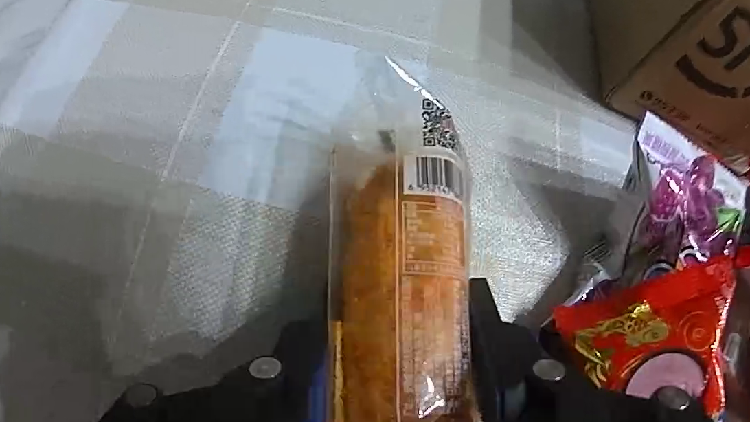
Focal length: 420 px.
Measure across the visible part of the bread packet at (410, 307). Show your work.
Real size ~ 3.2 cm
Edges: (328, 306), (467, 309)
Size in pixels = sqrt((467 - 328)**2 + (309 - 306)**2) = 139 px
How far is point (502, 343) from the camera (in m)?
0.085
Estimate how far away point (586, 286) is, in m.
0.135
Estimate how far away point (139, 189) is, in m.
0.125
